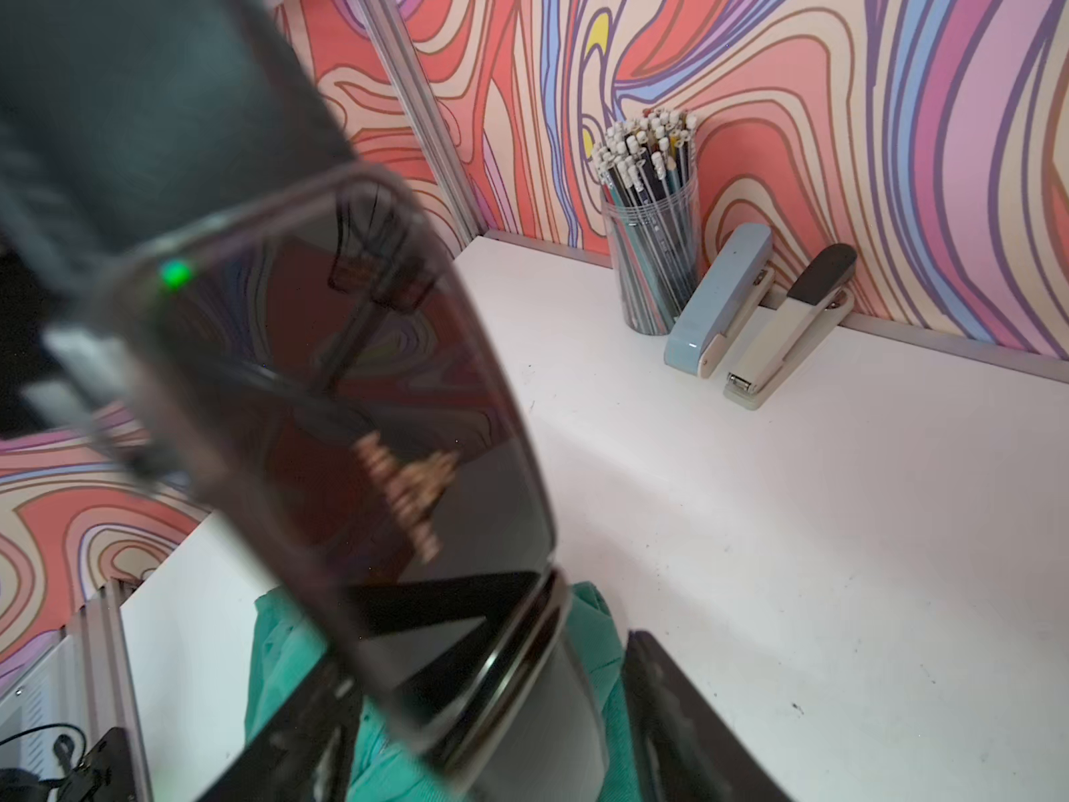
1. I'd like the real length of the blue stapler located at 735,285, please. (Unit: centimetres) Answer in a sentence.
From one end to the other, the blue stapler located at 735,285 is roughly 15.3 centimetres.
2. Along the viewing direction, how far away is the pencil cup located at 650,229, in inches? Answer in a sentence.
The z-distance from the camera to the pencil cup located at 650,229 is 16.0 inches.
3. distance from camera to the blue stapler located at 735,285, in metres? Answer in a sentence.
The depth of the blue stapler located at 735,285 is 0.423 metres.
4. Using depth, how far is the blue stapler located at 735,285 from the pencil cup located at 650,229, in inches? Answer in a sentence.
The distance separating the blue stapler located at 735,285 and the pencil cup located at 650,229 is roughly 3.9 inches.
